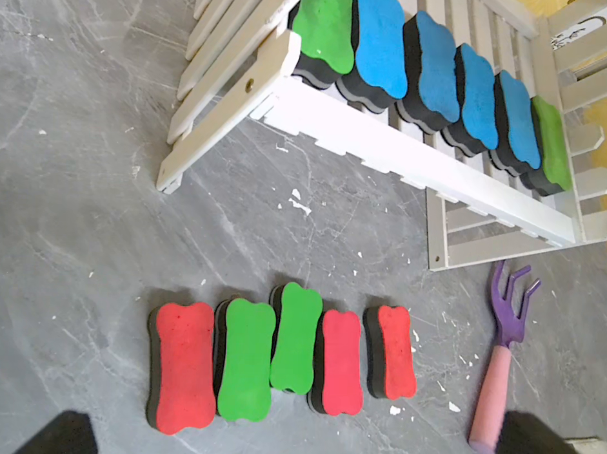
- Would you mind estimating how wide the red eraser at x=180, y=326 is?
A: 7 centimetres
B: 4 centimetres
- B
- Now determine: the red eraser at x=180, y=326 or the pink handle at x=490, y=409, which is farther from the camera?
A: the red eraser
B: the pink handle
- B
